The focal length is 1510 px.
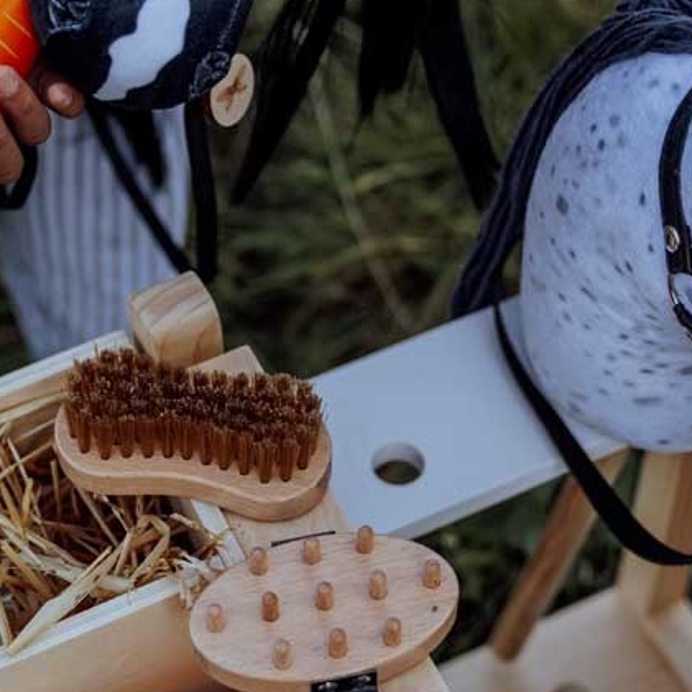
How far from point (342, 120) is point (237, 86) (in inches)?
32.1

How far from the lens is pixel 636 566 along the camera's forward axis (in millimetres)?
1131

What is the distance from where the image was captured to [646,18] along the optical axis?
680 millimetres

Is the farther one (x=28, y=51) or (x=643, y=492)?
(x=643, y=492)

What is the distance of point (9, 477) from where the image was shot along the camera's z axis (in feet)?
2.29

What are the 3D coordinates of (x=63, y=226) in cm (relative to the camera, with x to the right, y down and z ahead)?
(-19, -8, 103)

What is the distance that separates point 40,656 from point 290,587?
11 centimetres

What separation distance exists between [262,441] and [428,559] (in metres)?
0.09

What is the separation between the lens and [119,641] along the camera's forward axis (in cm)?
65

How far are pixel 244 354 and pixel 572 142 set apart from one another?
0.59ft

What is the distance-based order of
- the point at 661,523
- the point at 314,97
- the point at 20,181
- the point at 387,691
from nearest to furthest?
the point at 387,691, the point at 20,181, the point at 661,523, the point at 314,97

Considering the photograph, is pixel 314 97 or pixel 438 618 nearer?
pixel 438 618

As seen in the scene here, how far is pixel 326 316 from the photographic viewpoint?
1.43 meters

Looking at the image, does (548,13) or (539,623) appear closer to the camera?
(539,623)

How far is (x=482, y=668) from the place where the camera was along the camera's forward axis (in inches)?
44.6

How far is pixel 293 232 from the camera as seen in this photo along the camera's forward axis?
144 cm

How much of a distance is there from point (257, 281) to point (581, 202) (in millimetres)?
729

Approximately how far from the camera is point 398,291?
1.43 metres

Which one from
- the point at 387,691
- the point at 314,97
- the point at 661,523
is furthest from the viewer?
the point at 314,97

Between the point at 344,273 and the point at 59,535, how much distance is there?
752 millimetres

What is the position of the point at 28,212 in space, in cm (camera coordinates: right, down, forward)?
(-22, -9, 103)

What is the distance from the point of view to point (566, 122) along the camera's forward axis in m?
0.72

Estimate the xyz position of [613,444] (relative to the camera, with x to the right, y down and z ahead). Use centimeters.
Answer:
(14, 5, 82)
